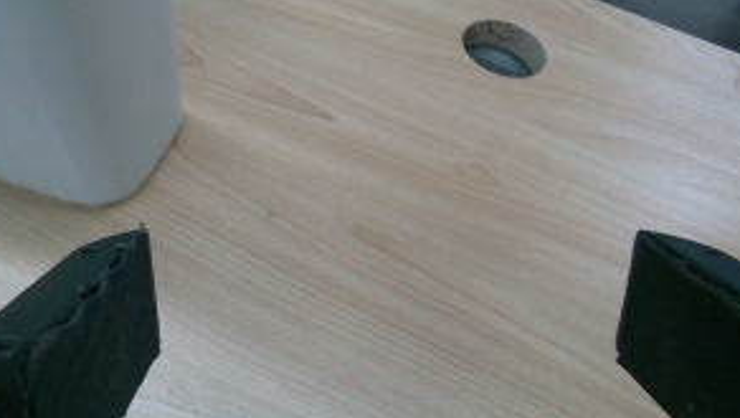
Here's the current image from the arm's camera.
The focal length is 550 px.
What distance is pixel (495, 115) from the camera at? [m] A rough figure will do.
0.29 m
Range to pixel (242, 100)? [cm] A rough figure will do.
26 cm
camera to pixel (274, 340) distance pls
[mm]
200 mm
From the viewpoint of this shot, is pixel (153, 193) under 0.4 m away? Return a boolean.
true
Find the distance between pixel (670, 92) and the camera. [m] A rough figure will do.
0.33 m
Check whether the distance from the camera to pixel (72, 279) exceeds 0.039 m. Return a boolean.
true
